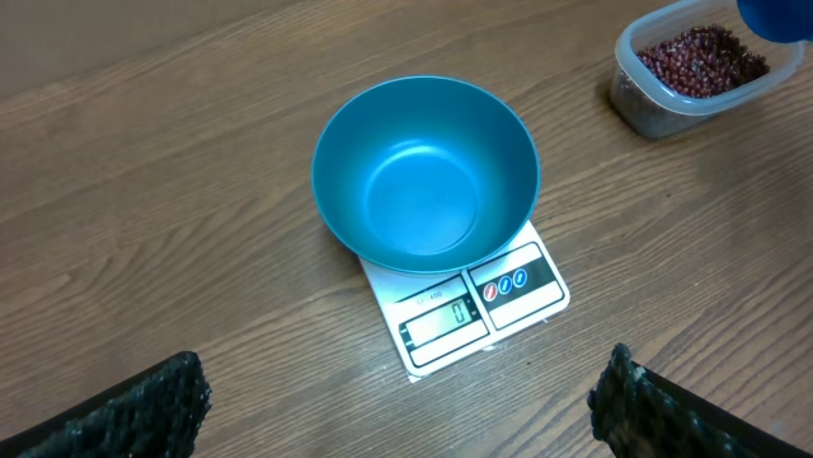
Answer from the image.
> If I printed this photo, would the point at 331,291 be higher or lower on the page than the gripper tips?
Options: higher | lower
higher
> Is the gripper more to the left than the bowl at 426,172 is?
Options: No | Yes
Yes
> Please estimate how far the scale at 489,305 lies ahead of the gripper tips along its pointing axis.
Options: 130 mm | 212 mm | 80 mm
212 mm
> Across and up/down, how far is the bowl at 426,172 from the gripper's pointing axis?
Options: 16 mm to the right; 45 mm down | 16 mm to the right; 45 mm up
16 mm to the right; 45 mm down
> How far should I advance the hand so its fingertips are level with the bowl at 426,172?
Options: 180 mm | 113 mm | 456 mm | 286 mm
286 mm
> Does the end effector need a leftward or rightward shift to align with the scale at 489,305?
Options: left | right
right
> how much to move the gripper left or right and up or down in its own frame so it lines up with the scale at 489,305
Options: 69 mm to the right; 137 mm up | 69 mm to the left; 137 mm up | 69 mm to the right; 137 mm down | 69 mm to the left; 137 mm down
69 mm to the right; 137 mm down
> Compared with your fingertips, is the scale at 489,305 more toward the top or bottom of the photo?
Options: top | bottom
top
